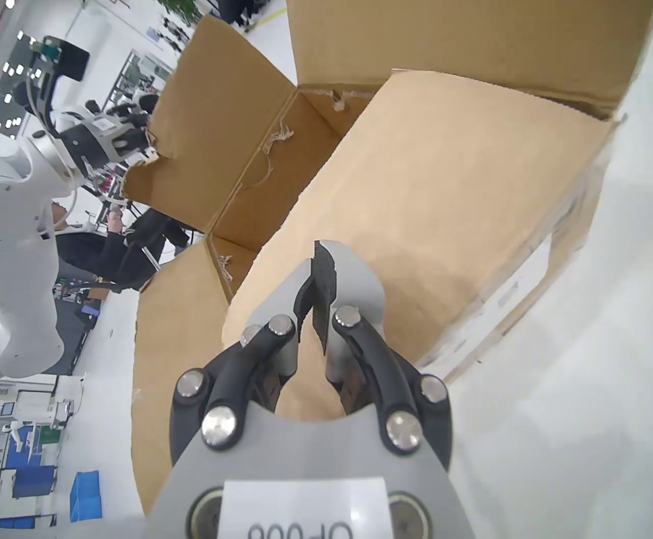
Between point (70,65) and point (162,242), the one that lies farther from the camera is point (162,242).
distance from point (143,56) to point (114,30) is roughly 72.2 cm
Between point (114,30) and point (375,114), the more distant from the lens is point (114,30).
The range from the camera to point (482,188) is 10.8 cm.
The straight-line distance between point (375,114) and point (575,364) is 25.0 cm.
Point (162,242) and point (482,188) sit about 211.8 cm from each other.
